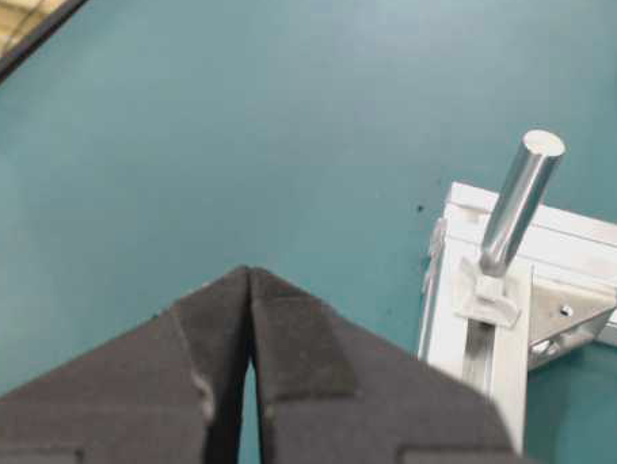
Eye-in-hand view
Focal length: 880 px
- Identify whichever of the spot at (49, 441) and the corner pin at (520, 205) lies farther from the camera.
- the corner pin at (520, 205)
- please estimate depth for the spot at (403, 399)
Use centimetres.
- about 8.6 centimetres
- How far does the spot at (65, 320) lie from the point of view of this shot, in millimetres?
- about 281 millimetres
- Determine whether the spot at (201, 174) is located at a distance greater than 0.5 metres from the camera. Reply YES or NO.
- NO
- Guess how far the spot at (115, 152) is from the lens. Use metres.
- about 0.339 metres
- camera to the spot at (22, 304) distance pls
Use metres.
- about 0.282 metres
